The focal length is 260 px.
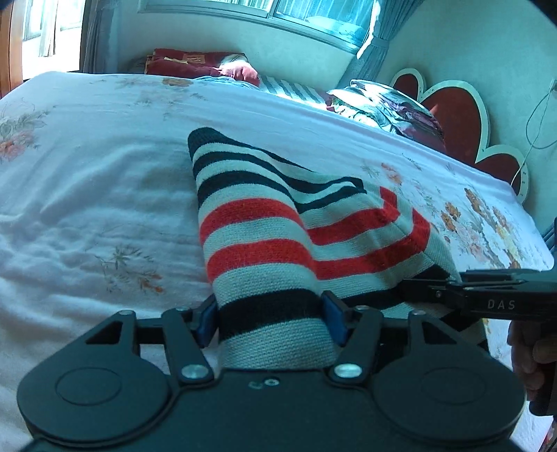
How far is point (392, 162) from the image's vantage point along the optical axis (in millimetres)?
474

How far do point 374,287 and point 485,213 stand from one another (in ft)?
2.082

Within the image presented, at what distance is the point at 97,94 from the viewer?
0.297m

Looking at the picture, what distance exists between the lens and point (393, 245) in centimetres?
20.3

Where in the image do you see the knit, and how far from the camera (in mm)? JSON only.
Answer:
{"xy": [278, 243], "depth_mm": 158}

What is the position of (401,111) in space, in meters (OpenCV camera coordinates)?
(0.645, -0.626, 1.079)

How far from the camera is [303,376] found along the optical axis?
0.059 m

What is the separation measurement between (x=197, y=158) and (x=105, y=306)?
0.489 ft

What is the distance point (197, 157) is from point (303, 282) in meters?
0.156

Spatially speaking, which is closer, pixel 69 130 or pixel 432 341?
pixel 432 341

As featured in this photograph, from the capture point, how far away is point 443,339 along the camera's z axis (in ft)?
0.235

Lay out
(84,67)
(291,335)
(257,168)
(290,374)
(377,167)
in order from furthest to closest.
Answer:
(84,67), (377,167), (257,168), (291,335), (290,374)

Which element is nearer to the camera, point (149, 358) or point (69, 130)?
point (149, 358)

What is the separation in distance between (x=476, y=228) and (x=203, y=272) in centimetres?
57.6

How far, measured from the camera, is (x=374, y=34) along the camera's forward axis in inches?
54.77

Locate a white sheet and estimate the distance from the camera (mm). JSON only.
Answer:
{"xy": [86, 208], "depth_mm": 184}

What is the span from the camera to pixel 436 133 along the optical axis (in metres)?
1.139

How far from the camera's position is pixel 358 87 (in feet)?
4.398

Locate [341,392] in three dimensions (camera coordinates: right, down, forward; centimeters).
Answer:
(1.6, 3.7, 5.2)

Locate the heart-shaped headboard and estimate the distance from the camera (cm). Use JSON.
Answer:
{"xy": [455, 114], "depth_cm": 126.9}
